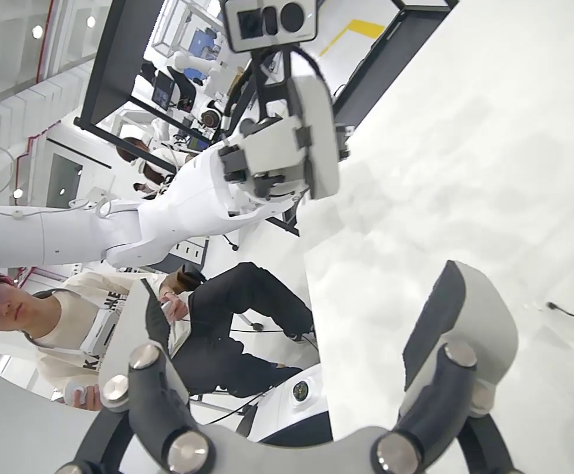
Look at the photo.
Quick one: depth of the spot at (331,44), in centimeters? That's 258.5 cm.
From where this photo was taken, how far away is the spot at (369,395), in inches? I'd say 9.7 in.
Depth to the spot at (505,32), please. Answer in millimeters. I'd say 269 mm.
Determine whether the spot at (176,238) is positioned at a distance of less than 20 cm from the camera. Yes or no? No
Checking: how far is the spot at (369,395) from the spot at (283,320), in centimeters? Estimated: 68.0 cm.
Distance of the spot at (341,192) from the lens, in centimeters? Depth: 42.0 cm.
